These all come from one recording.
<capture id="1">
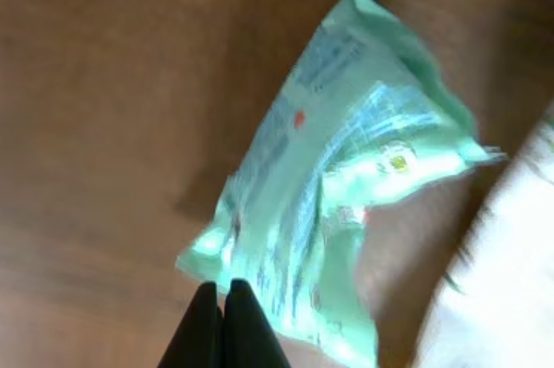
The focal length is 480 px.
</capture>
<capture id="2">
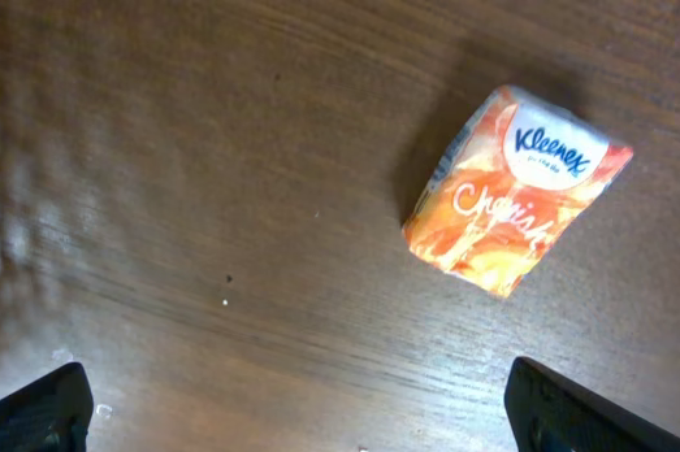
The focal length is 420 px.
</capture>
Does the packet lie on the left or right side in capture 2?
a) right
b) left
a
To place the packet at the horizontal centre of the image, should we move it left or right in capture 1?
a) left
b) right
a
